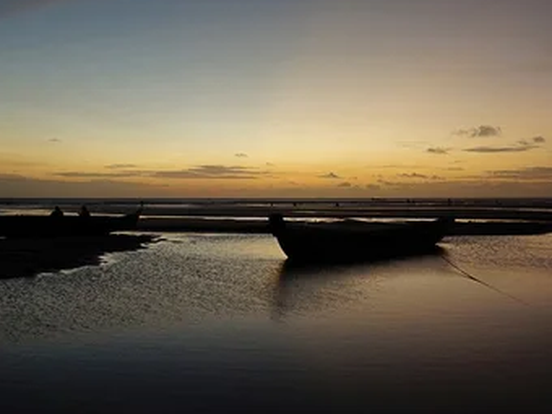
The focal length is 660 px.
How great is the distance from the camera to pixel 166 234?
47023 millimetres

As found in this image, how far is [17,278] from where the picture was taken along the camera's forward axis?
2185 cm

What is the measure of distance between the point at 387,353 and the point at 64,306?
885 cm

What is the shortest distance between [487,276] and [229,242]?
19852 mm

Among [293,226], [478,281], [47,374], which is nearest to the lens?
[47,374]

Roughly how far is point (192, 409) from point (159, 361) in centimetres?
276

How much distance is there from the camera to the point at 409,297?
59.6 ft

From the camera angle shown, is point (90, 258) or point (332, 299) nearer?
point (332, 299)

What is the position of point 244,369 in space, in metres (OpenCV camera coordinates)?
(-0.49, 2.58, 10.66)

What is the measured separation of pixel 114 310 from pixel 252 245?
21472 millimetres

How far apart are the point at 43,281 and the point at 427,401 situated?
51.0ft

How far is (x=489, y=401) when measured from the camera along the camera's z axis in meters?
8.63

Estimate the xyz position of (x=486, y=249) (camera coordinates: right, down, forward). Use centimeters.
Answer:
(1106, 224, 3404)

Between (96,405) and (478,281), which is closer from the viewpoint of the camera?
(96,405)

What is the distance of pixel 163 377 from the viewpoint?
33.6 feet

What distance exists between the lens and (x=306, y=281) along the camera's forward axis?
71.9 ft

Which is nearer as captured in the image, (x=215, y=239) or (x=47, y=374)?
(x=47, y=374)

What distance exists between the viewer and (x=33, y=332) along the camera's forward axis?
538 inches

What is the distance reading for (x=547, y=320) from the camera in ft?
47.6

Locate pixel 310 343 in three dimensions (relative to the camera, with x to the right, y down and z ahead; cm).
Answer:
(67, 258, 1254)

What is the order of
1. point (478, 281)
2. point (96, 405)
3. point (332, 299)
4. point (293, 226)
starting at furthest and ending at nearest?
point (293, 226) → point (478, 281) → point (332, 299) → point (96, 405)

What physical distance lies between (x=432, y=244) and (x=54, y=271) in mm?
18263

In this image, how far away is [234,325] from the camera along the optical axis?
14.3 metres
